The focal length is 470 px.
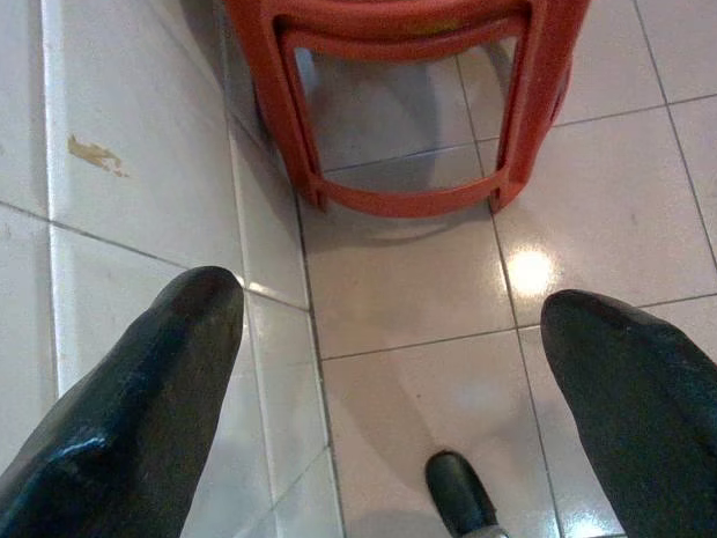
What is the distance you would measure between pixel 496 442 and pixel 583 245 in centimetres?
30.7

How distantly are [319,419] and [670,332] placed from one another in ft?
2.079

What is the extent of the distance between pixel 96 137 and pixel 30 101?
1.56 inches

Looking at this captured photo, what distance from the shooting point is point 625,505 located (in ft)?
0.245

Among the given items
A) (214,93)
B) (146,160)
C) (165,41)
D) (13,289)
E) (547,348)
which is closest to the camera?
(547,348)

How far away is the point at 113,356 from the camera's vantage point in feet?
0.221

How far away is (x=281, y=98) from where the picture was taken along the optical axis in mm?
501

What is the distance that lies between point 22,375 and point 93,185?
4.05 inches

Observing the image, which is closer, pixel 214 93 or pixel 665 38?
pixel 214 93

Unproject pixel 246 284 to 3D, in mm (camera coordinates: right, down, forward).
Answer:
(-109, 15, 460)

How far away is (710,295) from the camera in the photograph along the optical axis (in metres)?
0.640

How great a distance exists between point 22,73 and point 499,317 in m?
0.600

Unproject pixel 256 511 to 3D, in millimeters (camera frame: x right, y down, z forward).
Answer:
(-86, 206, 394)

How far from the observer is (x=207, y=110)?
41.8 centimetres

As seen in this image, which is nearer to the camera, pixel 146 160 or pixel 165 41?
pixel 146 160

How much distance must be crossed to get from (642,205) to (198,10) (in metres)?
0.628

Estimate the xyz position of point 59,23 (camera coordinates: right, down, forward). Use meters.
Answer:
(-0.154, -0.127, 0.243)

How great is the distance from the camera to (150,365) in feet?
0.213

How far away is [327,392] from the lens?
0.693 meters

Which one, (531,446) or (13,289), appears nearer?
(13,289)

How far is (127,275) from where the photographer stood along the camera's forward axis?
0.838 ft

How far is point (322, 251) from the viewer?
2.373ft

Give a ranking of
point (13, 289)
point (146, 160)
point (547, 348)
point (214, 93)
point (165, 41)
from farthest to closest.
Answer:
point (214, 93) > point (165, 41) > point (146, 160) > point (13, 289) > point (547, 348)
